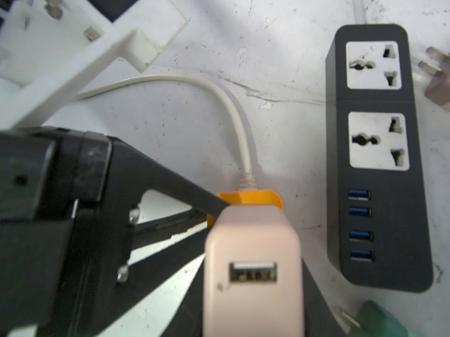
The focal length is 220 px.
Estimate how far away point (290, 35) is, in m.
0.199
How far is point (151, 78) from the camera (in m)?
0.205
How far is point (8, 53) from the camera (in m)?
0.083
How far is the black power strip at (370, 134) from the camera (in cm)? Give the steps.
Real size ≈ 15.6 cm
Opposite edges: (362, 25), (382, 287)
Size in the image = √((382 - 362)² + (287 - 25)²) = 263 px
Depth = focal length × real size / size in the image = 220 × 15.6 / 263 = 13.0 cm
